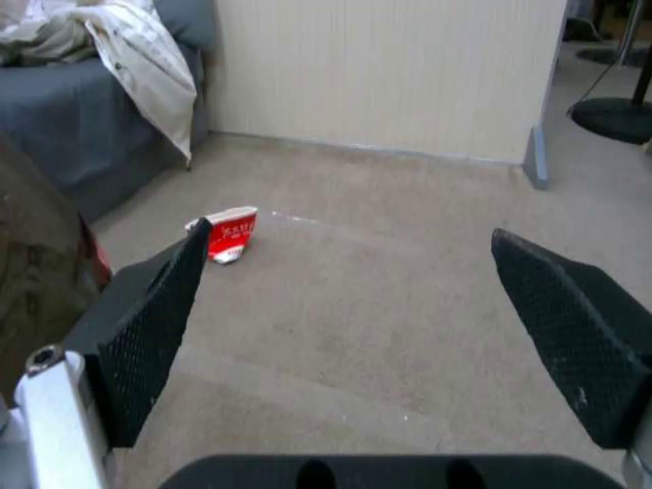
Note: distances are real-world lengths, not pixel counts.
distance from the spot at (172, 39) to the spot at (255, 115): 355 mm.
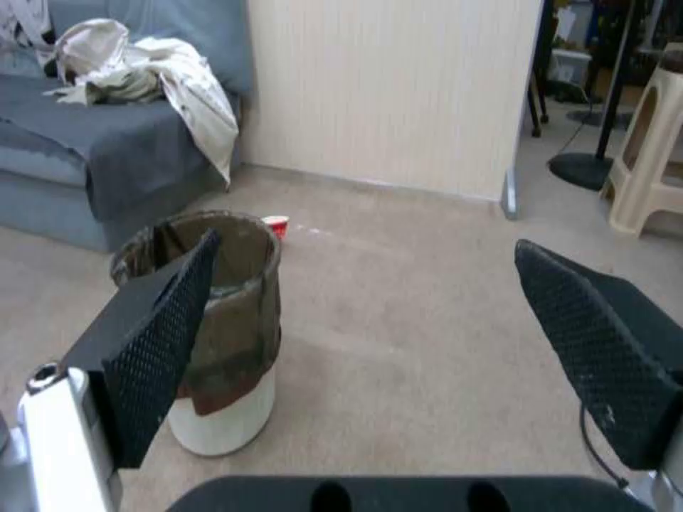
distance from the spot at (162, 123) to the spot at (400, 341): 925 mm.
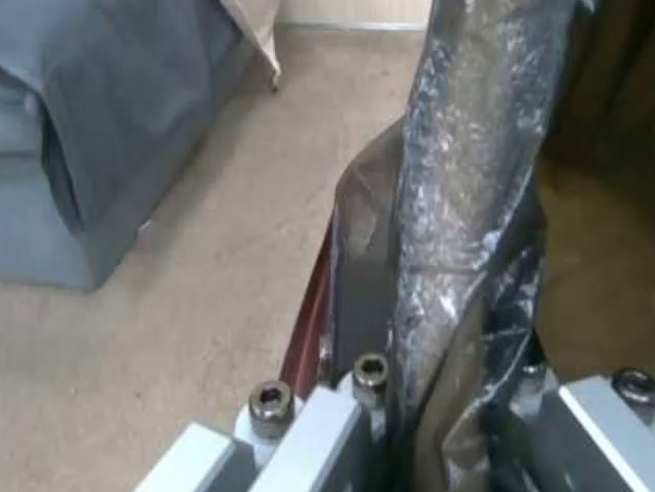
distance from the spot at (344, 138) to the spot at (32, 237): 497 mm.
